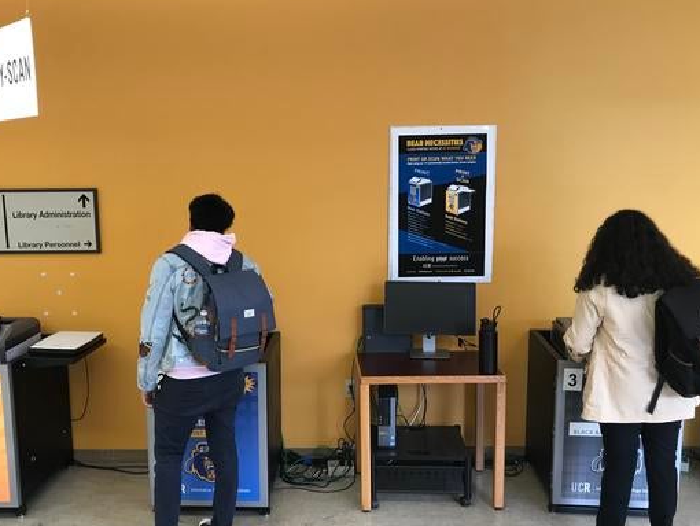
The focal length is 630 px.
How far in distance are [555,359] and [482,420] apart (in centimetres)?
62

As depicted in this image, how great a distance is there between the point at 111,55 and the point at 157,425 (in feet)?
6.22

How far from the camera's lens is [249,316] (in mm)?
2352

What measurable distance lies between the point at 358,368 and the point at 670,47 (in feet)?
7.16

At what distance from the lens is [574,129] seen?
127 inches

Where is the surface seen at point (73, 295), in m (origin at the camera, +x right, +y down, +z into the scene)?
(-1.46, 0.17, 3.28)

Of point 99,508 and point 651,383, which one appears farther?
point 99,508

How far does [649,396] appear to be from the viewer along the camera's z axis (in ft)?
7.56

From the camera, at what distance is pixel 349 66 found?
3.17m

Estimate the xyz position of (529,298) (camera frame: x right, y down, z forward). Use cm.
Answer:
(93, 19, 333)

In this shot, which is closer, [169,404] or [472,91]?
[169,404]

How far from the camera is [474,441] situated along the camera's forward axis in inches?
135

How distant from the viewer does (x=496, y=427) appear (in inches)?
113

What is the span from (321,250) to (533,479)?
5.18 feet

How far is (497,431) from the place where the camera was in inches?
112

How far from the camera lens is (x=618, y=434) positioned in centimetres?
236

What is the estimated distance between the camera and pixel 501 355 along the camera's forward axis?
11.1ft

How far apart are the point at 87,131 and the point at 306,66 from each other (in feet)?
3.82

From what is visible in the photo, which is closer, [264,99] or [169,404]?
[169,404]

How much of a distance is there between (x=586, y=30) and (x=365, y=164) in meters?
1.25

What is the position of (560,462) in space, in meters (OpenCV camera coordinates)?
(0.95, 0.90, 2.86)
